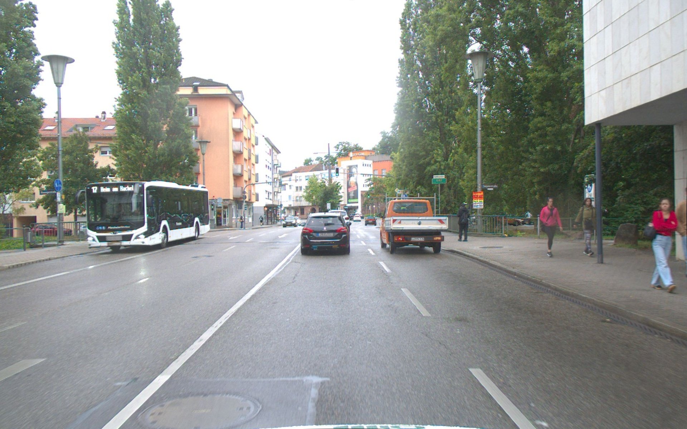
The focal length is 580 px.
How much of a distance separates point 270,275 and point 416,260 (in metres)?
5.08

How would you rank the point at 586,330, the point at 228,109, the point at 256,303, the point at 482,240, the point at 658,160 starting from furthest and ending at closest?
the point at 228,109 → the point at 482,240 → the point at 658,160 → the point at 256,303 → the point at 586,330

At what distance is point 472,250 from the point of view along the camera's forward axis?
1974 centimetres

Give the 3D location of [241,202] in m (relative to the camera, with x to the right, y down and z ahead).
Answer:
(-14.64, -1.14, 78.46)

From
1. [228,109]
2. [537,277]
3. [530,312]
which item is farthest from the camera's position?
[228,109]

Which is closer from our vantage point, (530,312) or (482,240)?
(530,312)

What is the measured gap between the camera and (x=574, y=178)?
28779 millimetres

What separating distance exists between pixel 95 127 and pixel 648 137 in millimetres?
73250

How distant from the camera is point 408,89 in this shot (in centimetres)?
6301

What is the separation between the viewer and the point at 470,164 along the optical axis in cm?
3245

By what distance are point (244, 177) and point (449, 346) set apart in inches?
2954

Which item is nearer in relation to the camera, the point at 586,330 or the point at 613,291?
the point at 586,330

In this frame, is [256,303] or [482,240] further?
[482,240]

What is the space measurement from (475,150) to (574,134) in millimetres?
6436

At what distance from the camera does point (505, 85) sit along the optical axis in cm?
2960

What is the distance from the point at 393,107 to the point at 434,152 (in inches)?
282

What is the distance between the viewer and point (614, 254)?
1655cm

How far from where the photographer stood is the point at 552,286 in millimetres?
11800

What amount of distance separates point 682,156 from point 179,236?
73.4 feet

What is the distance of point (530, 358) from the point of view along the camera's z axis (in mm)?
6095

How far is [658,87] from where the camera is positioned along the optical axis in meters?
12.0

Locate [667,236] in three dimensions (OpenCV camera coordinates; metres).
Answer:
(5.78, 0.44, 10.49)

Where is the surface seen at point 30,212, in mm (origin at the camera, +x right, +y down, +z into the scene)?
(-40219, 212, 72933)
